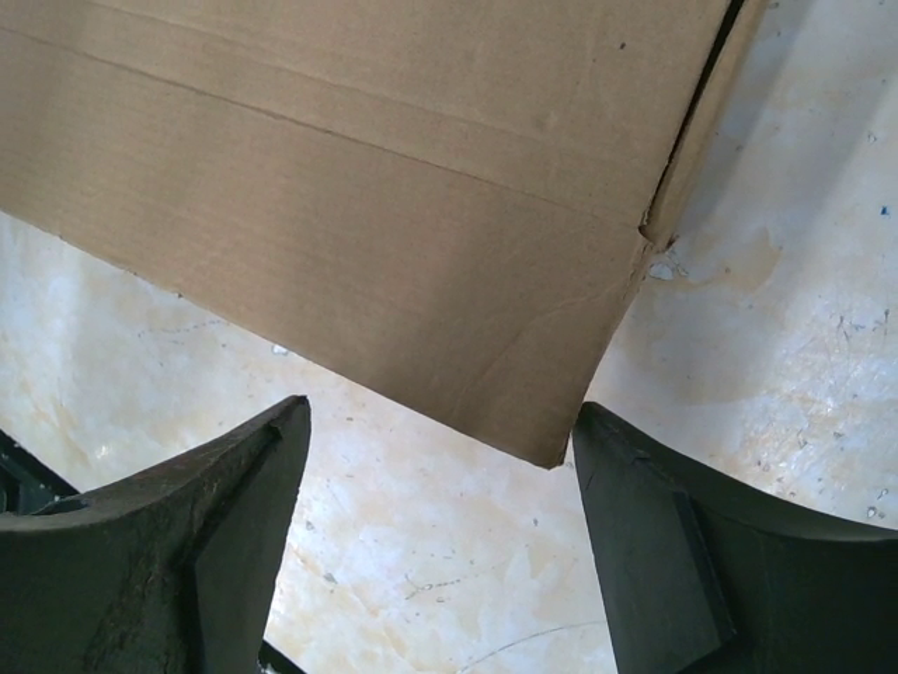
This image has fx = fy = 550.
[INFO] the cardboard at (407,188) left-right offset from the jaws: left 0.7 cm
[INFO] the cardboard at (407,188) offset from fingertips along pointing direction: 3.9 cm
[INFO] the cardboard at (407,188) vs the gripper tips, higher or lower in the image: higher
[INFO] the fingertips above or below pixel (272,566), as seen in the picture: above
